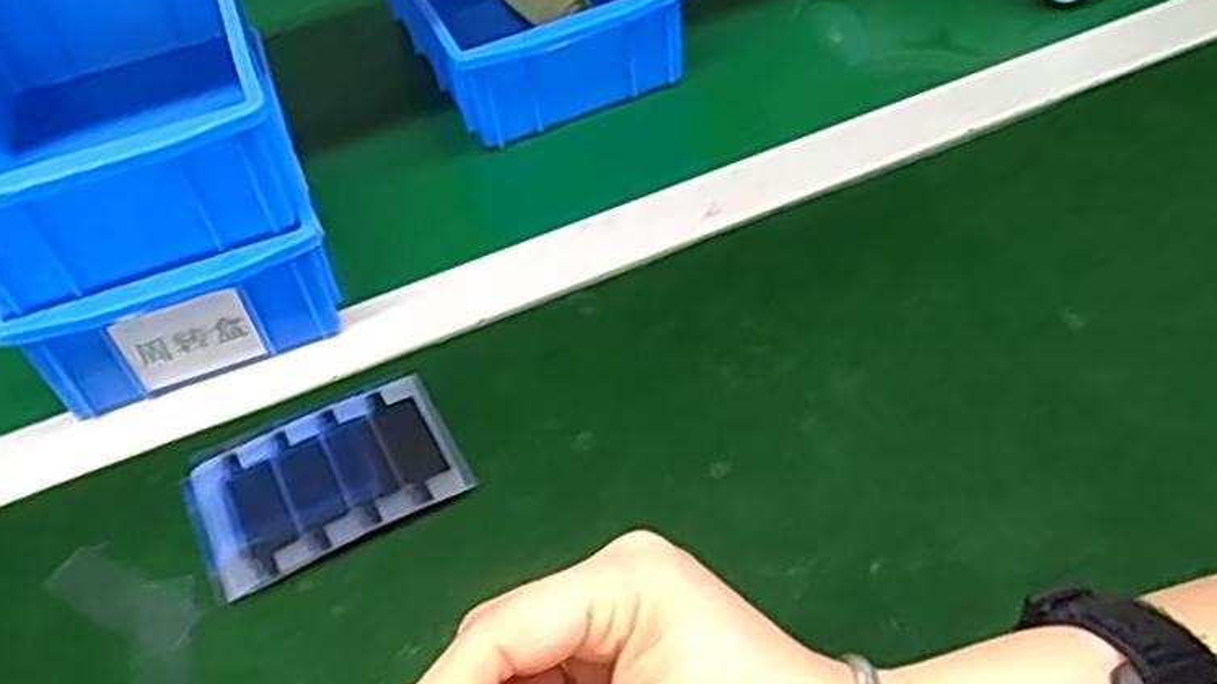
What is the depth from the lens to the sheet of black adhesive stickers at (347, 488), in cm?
42.5
